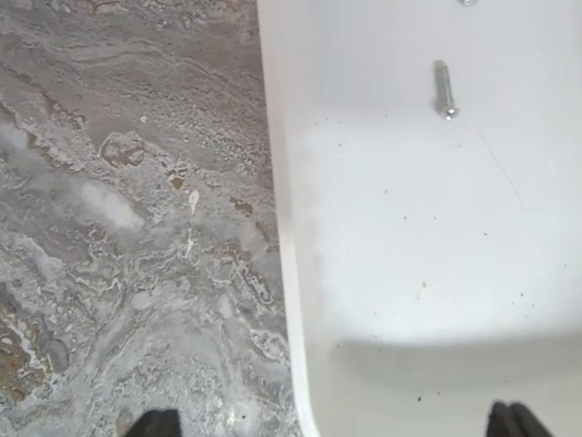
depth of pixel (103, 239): 25.5 cm
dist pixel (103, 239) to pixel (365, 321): 12.7 cm
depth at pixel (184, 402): 26.0 cm
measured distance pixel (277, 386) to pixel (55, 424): 10.5 cm
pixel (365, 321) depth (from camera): 24.3 cm
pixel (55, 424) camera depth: 26.7 cm
